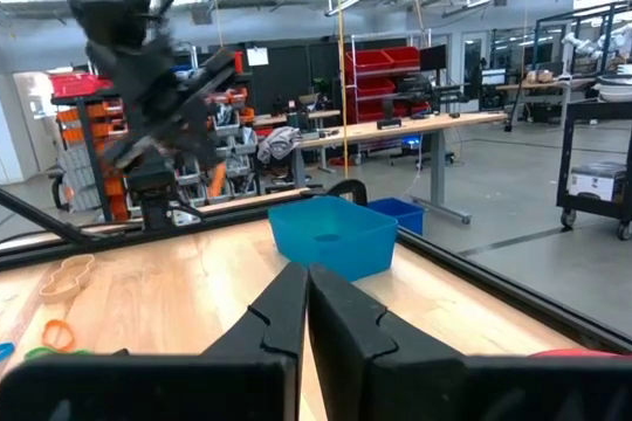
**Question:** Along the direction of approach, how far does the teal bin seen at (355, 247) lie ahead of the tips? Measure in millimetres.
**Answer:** 340

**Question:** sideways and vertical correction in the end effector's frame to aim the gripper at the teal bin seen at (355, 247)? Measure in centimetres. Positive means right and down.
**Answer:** [10.3, 15.5]

